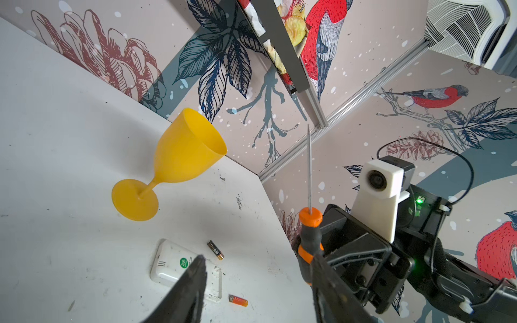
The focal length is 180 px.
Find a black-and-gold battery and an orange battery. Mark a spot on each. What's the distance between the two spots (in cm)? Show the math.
Black-and-gold battery: at (210, 243), depth ≈ 36.9 cm
Orange battery: at (236, 299), depth ≈ 33.6 cm
Gap in the image plane ≈ 9.9 cm
Depth gap = 36.9 - 33.6 = 3.3 cm
Straight-line distance = √(gap in the image plane² + depth gap²) = √(9.9² + 3.3²) = 10.4 cm
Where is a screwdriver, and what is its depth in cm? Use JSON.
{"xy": [311, 217], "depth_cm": 15.4}
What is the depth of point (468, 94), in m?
0.652
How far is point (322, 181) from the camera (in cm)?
82.8
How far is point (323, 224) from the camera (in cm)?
20.2
